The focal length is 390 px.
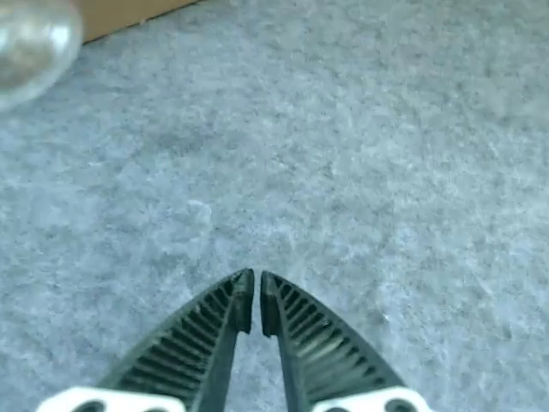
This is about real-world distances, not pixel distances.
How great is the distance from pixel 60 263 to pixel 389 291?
5.63 inches

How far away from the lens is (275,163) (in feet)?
0.631

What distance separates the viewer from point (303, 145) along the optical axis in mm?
197

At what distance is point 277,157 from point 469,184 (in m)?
0.094

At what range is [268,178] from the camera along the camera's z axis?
18.9 cm

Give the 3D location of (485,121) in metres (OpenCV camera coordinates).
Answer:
(0.105, -0.045, 0.204)

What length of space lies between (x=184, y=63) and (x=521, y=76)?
0.623 ft

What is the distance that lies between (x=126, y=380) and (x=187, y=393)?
0.013 meters

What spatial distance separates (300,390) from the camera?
80 mm

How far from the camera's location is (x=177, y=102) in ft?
0.686

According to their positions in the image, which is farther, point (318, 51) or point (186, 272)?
point (318, 51)

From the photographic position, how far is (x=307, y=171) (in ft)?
0.625

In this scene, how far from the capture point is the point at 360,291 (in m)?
0.165

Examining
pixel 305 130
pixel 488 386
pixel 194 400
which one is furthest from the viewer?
pixel 305 130

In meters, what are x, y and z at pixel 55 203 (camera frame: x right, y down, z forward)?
(-0.108, -0.001, 0.183)

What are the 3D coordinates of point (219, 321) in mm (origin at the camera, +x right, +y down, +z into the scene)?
(-18, 31, 104)

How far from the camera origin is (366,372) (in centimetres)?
8.5

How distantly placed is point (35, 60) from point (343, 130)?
17.5 centimetres

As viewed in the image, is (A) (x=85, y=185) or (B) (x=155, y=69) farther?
(B) (x=155, y=69)

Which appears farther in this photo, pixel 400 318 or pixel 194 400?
pixel 400 318

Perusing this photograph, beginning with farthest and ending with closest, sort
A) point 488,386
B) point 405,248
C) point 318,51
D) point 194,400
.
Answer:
point 318,51 > point 405,248 > point 488,386 > point 194,400

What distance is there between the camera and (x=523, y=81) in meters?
0.216

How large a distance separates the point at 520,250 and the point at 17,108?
26.1 cm
